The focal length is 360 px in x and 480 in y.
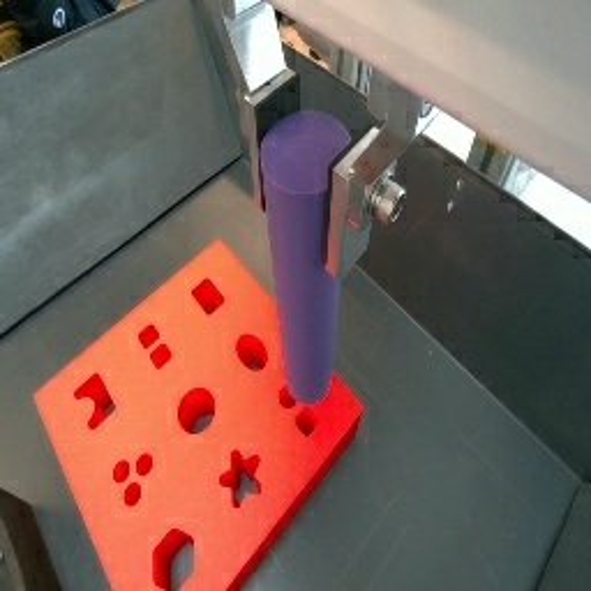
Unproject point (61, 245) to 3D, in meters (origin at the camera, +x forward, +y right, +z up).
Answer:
(0.471, -0.300, 0.049)

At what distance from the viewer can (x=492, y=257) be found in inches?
13.58

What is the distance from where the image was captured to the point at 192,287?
0.41m

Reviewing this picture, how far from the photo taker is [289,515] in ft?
1.05

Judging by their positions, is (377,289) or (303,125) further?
(377,289)

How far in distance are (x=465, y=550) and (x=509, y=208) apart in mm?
237

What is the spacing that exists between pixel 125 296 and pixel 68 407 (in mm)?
149

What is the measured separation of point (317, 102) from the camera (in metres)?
0.44

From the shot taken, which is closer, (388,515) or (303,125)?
(303,125)

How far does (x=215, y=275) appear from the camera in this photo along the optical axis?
0.41m

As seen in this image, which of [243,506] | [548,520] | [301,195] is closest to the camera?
[301,195]

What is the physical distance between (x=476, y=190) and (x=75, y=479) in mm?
415

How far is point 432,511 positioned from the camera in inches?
13.54

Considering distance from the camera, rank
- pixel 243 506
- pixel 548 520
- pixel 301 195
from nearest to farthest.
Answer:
pixel 301 195 < pixel 243 506 < pixel 548 520

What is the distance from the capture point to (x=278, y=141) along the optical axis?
12.9cm

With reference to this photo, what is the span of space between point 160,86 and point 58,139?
14.8cm

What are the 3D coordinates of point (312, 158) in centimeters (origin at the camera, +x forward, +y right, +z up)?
(12.5, 0.8, 3.6)

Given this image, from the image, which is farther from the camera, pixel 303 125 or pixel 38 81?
pixel 38 81

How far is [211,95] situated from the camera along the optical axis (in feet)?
1.84

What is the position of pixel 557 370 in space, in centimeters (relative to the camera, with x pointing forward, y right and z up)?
(33.4, 25.2, -5.3)

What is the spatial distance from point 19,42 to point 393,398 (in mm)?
738

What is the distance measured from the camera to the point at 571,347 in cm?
31.9

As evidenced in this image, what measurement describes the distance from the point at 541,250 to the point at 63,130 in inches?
21.94
